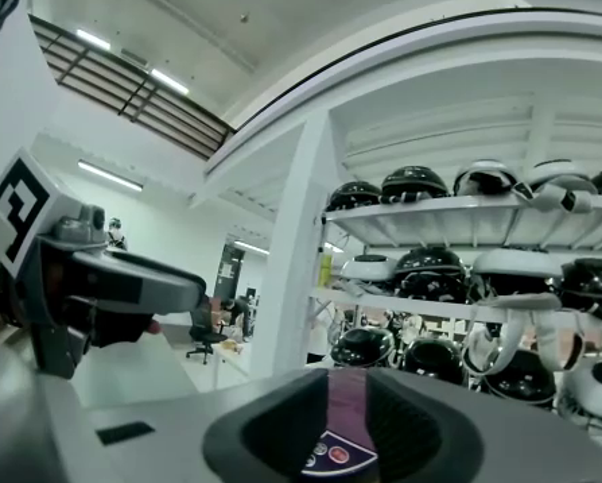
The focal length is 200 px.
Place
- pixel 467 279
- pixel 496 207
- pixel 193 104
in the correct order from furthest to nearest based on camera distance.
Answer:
pixel 193 104
pixel 467 279
pixel 496 207

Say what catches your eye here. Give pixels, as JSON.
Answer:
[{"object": "cooker", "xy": [333, 455]}]

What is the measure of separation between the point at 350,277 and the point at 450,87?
1.20m

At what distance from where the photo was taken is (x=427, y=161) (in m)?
1.71

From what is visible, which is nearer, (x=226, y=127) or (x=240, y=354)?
(x=240, y=354)

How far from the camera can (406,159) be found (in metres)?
1.82

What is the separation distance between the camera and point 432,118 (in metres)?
1.29

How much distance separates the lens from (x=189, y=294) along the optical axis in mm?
148

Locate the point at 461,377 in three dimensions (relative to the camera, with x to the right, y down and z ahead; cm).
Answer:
(60.8, 53.1, 52.9)

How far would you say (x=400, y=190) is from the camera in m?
0.79

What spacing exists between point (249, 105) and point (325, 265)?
4766 mm

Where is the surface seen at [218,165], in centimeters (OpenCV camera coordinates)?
(-118.1, -107.6, 285.7)

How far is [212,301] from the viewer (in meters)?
4.04

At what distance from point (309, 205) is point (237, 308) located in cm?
425.2

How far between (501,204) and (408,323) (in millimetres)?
3568

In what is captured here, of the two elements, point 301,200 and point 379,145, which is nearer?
point 301,200

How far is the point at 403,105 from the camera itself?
106.7cm

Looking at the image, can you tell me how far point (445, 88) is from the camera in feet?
2.75
